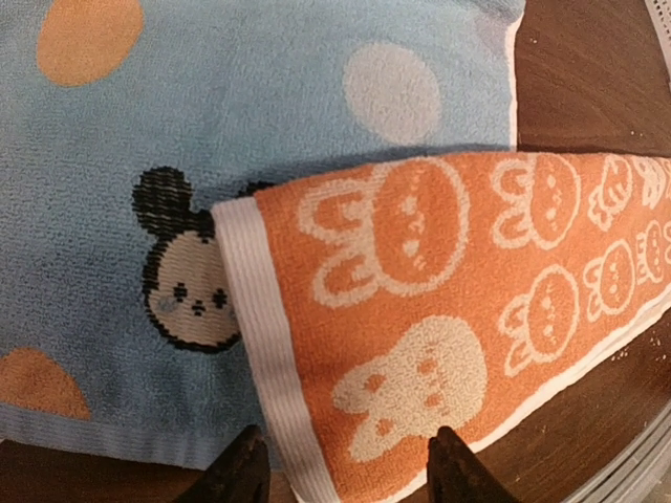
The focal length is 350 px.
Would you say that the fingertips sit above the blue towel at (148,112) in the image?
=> no
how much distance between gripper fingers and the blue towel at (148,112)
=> 4.8 inches
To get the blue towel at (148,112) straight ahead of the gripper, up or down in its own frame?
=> up
